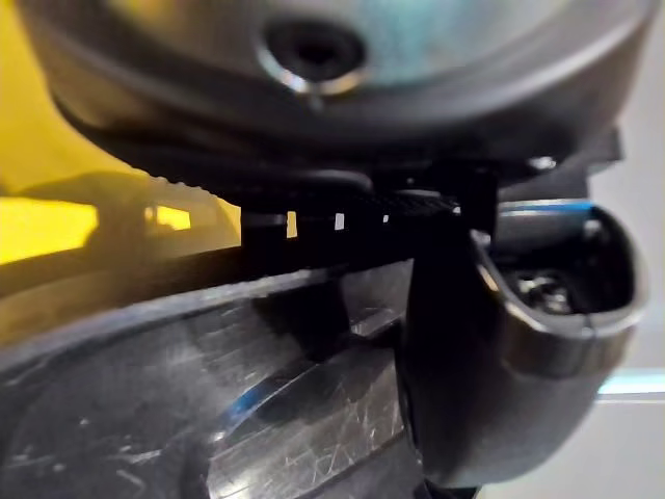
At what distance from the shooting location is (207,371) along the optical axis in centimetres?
7.7

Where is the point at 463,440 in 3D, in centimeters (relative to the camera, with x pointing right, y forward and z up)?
(2.8, 7.3, -4.1)

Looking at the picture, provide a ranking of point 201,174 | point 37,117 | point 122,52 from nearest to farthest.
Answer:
1. point 122,52
2. point 201,174
3. point 37,117

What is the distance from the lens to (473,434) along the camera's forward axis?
0.071 m

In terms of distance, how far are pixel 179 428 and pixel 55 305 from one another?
3.8cm

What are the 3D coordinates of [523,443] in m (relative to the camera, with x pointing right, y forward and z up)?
(0.040, 0.069, -0.040)

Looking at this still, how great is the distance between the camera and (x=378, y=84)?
4.6 cm

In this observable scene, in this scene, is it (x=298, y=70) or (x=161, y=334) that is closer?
(x=298, y=70)

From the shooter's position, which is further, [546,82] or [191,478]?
[191,478]

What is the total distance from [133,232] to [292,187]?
2.88 inches

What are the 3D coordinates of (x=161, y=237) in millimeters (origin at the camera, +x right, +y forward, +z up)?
(-69, 116, 11)

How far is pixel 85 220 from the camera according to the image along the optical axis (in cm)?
9.6

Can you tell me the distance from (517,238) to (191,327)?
70 millimetres

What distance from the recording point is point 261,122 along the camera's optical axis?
0.050 m

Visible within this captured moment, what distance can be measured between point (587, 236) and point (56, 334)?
10.1 centimetres

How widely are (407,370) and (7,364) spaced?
8.8 cm

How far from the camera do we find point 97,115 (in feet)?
0.165

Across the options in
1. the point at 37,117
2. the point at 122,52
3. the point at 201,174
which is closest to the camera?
the point at 122,52

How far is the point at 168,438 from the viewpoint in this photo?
7.2 centimetres

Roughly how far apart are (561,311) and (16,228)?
0.128 meters

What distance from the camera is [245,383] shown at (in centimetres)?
8.5

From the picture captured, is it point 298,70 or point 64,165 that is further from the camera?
point 64,165

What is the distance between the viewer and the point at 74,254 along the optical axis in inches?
3.61
